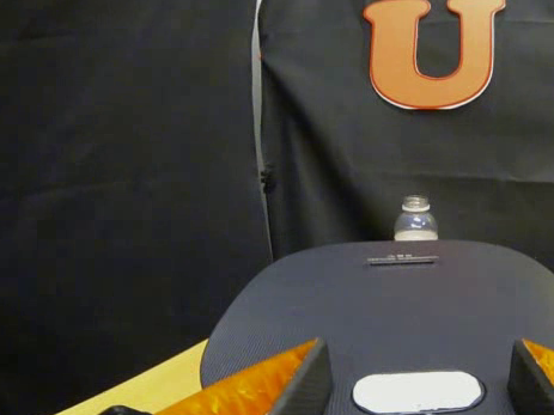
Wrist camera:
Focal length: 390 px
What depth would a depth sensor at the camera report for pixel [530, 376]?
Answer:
Approximately 9.4 cm
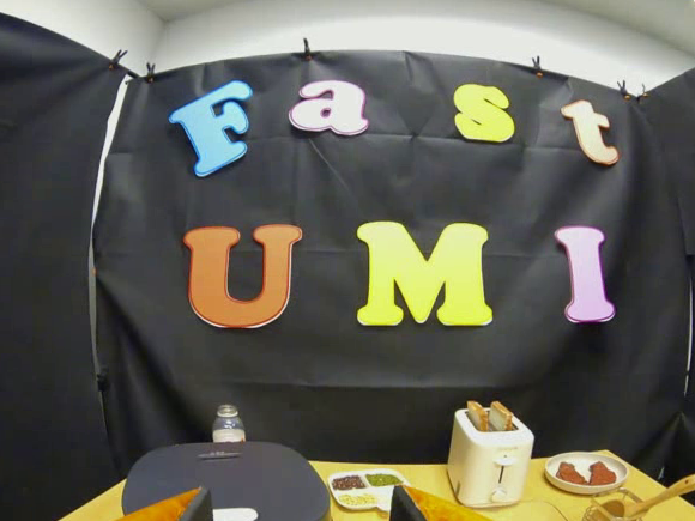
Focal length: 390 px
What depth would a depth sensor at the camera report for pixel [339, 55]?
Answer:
Approximately 102.2 cm
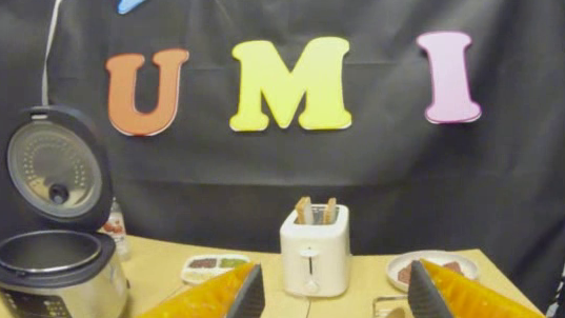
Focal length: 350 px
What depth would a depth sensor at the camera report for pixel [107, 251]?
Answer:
Approximately 50.0 cm
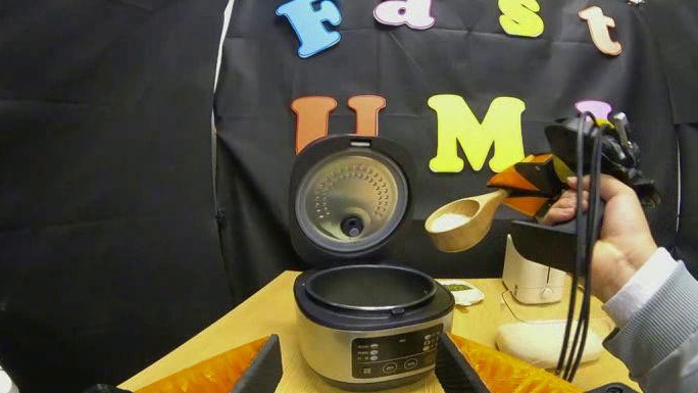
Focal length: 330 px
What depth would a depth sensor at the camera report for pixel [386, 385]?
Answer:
Approximately 34.9 cm
